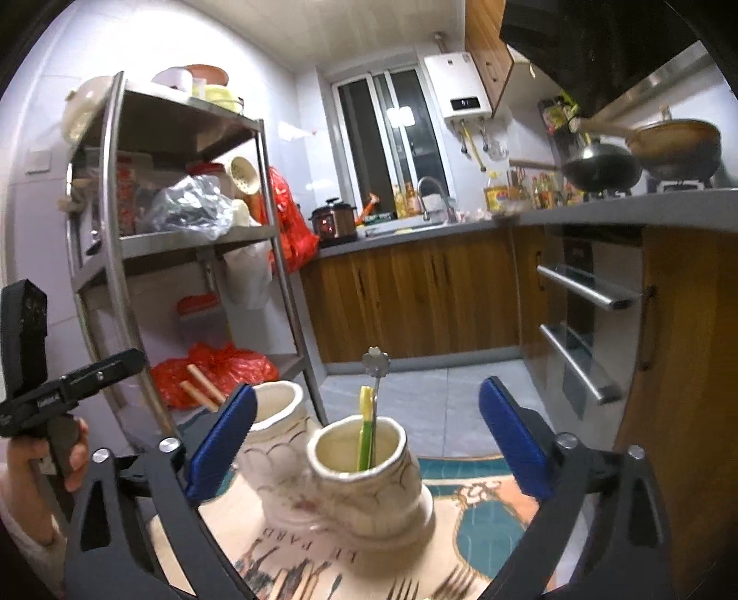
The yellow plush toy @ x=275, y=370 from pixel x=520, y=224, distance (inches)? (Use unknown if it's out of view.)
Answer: unknown
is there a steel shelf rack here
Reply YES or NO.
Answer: YES
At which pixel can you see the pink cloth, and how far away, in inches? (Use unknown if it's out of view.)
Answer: unknown
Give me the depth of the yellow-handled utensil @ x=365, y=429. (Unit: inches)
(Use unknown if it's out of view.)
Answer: around 9.2 inches
